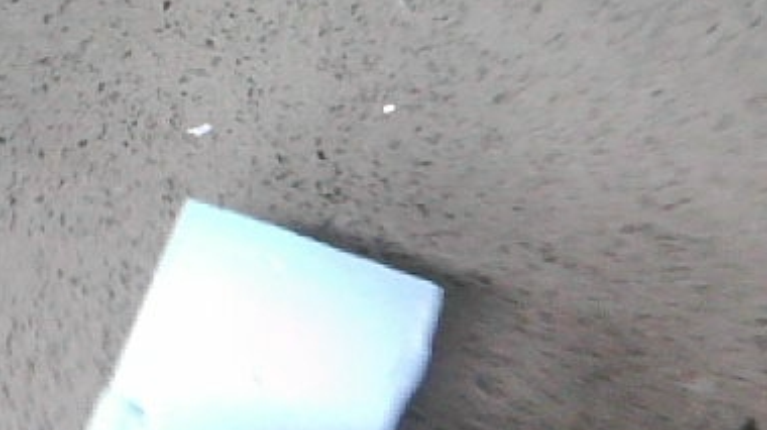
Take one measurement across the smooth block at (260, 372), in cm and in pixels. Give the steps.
Real span: about 5.9 cm
Endpoints: (134, 327), (396, 422)
Span in pixels = sqrt((396 - 134)^2 + (422 - 327)^2) = 279 px
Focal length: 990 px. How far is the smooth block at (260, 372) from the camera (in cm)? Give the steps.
Depth = focal length * real span / span in pixels = 990 * 5.9 / 279 = 20.9 cm
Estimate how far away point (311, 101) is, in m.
0.279
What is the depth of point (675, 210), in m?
0.277
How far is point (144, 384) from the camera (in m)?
0.208
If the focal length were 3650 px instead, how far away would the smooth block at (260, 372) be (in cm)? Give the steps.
Depth = focal length * real span / span in pixels = 3650 * 5.9 / 279 = 77.2 cm
